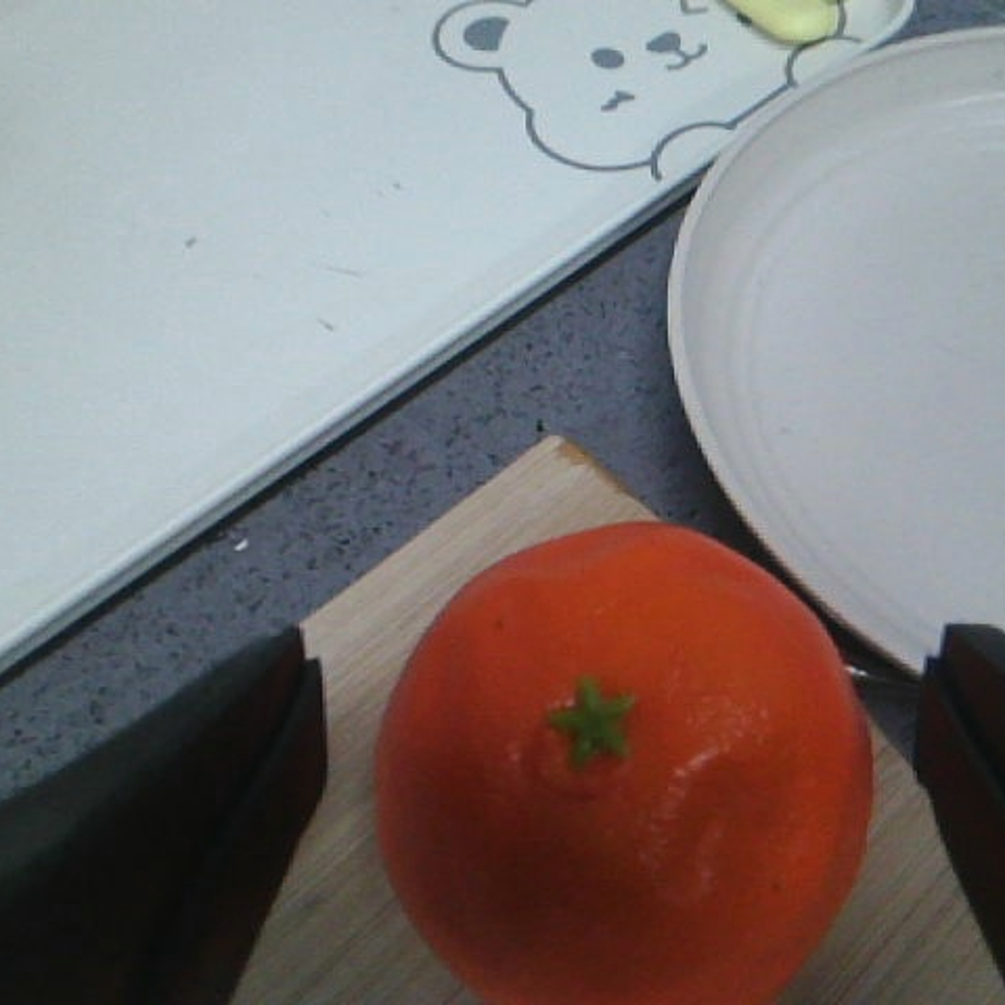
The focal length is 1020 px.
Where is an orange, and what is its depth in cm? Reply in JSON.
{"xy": [624, 769], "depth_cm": 12.4}
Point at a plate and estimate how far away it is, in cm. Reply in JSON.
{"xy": [978, 292], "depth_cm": 25.4}
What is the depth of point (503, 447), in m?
0.233
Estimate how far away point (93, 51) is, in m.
0.309
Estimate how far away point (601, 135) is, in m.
0.287
